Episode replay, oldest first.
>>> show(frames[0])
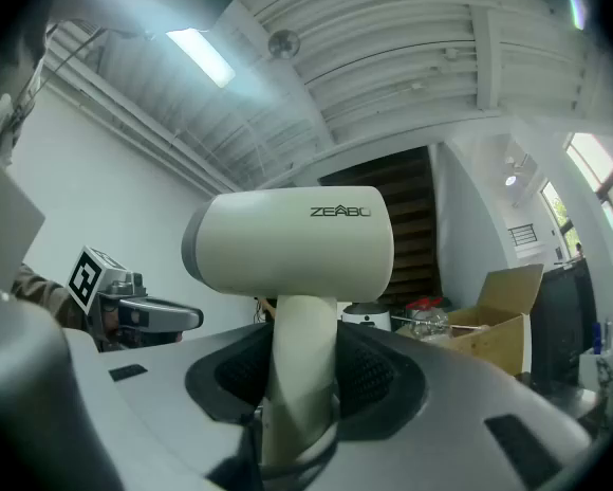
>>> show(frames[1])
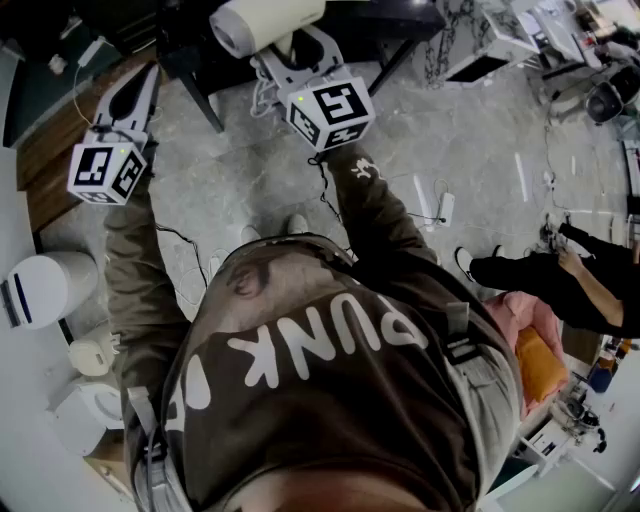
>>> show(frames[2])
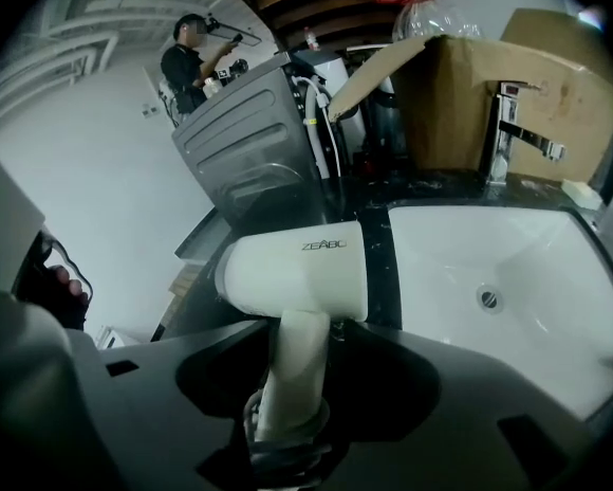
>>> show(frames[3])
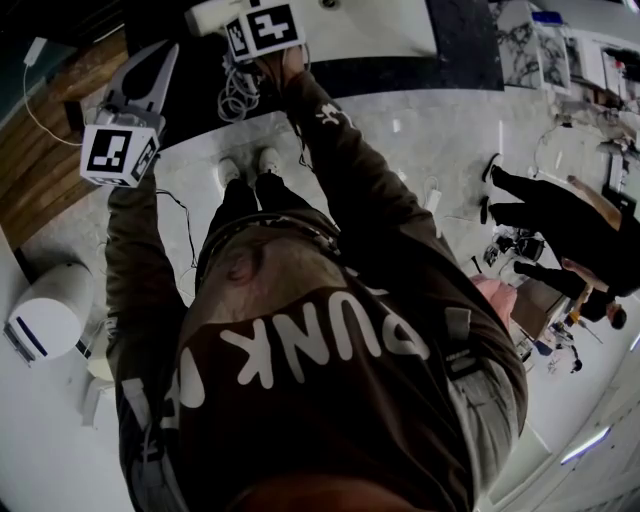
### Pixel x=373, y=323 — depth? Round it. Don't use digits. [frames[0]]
five feet

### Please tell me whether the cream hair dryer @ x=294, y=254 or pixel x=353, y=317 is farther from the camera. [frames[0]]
pixel x=353, y=317

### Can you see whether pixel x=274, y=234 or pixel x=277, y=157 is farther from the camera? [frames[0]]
pixel x=277, y=157

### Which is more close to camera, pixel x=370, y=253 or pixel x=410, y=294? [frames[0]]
pixel x=370, y=253

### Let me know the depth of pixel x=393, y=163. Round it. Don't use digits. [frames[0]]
five feet

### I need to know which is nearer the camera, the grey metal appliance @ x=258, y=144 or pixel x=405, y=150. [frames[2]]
the grey metal appliance @ x=258, y=144

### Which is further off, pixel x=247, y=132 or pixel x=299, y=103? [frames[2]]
pixel x=247, y=132

